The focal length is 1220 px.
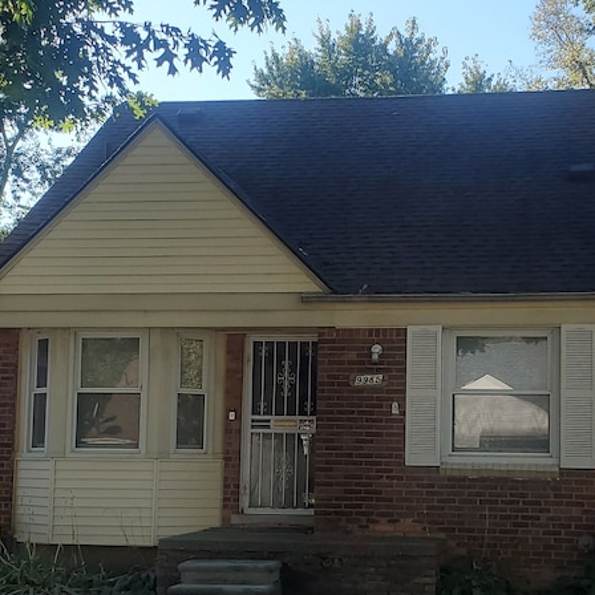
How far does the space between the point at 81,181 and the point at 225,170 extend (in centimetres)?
182

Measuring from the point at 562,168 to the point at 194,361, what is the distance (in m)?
4.98

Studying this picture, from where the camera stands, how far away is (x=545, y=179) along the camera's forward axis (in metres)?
14.5

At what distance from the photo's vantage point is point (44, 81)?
351 inches

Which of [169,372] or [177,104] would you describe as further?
[177,104]

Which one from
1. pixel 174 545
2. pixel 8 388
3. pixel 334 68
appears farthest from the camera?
pixel 334 68

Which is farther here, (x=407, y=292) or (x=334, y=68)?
(x=334, y=68)

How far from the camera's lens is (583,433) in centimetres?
1219

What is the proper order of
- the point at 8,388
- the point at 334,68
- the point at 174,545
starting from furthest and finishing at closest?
1. the point at 334,68
2. the point at 8,388
3. the point at 174,545

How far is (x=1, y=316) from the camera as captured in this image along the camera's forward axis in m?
13.9

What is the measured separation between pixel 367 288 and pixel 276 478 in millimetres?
2533

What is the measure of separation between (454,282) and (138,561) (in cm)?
468

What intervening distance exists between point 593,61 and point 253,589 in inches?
1163

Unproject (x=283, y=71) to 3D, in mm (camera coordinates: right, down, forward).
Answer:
(-420, -7062, 38594)

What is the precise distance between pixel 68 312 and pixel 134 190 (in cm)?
155

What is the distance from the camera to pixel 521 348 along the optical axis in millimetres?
12767

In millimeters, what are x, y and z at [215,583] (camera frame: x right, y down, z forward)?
(-778, 2728, 11520)

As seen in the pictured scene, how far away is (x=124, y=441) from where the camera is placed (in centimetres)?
1393

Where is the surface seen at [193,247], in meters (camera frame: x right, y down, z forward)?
(-1.13, -0.54, 13.40)

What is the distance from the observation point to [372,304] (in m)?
12.9

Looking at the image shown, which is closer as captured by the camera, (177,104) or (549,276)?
(549,276)

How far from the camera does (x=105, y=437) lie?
13990 mm

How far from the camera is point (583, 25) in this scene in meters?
38.1
